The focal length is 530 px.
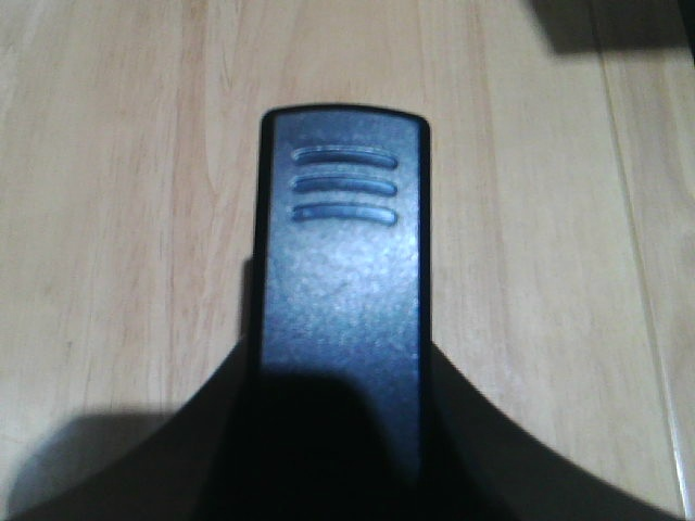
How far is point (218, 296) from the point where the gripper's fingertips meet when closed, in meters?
0.06

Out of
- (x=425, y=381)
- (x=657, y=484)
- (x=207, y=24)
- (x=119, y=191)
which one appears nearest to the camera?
(x=425, y=381)

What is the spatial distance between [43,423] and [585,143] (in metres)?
0.20

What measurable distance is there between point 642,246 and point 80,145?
0.20m

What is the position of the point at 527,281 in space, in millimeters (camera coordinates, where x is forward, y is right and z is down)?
(175, 63, 15)

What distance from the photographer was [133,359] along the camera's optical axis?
162 millimetres

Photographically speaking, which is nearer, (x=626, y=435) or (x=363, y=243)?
(x=363, y=243)

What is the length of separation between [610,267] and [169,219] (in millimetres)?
146

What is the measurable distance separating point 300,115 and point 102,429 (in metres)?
0.12

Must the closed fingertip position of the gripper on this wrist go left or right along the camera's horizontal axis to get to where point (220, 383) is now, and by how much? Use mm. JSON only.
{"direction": "left", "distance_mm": 19}

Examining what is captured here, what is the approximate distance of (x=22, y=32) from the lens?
0.20 m

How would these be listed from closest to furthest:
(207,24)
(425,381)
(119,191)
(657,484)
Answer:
(425,381) → (657,484) → (119,191) → (207,24)

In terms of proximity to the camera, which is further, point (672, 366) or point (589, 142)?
point (589, 142)

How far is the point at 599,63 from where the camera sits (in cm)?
21.2

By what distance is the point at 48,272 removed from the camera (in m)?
0.17

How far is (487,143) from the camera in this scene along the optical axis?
19.5 centimetres

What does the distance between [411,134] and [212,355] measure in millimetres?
102

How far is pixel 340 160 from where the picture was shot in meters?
0.09

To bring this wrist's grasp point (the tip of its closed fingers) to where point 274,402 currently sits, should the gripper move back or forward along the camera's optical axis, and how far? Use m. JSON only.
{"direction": "back", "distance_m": 0.040}

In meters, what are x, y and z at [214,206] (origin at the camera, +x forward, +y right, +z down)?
(0.182, -0.040, -0.010)

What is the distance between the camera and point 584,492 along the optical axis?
59 mm

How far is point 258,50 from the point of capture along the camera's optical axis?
20.6 centimetres

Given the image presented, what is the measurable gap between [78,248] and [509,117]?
15.7 cm

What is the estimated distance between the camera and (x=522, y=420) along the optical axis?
159 millimetres

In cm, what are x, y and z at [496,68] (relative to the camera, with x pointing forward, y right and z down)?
(20.9, 6.3, -6.5)

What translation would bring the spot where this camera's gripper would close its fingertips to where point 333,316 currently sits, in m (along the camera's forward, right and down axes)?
(-0.036, 0.000, -0.018)

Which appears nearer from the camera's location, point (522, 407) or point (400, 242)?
point (400, 242)
